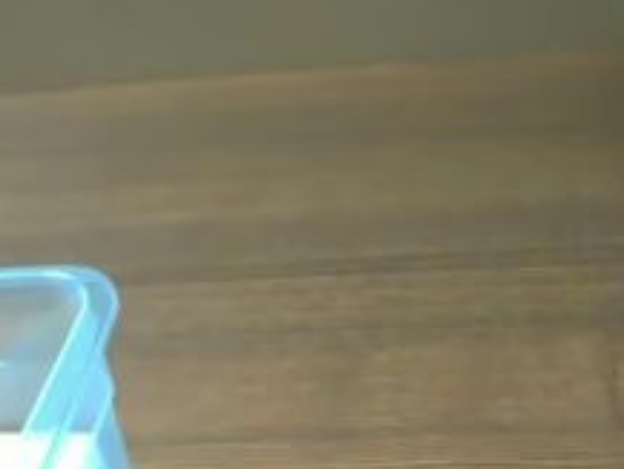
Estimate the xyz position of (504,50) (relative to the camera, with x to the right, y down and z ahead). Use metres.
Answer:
(0.131, -0.124, 0.617)

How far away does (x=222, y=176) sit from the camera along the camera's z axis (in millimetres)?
529

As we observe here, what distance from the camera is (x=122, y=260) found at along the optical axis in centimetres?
47.4

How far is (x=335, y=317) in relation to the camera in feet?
1.35

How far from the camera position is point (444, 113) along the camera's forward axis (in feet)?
1.82

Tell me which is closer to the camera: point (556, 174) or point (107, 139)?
point (556, 174)

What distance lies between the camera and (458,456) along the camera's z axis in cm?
33.4

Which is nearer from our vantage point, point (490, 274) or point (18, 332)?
point (18, 332)

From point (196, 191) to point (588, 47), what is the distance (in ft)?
0.93

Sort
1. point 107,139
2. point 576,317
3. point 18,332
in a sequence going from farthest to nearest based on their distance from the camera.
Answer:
point 107,139
point 576,317
point 18,332

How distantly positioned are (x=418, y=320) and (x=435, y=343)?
17 millimetres

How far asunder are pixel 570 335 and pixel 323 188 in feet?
0.57

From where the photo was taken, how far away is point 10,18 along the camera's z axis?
2.083ft

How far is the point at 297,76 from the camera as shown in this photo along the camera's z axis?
62.8 cm

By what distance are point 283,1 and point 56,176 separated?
18.3cm

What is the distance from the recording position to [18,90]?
0.67 metres

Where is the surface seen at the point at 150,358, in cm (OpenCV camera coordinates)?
(-6.6, 5.2, 40.6)
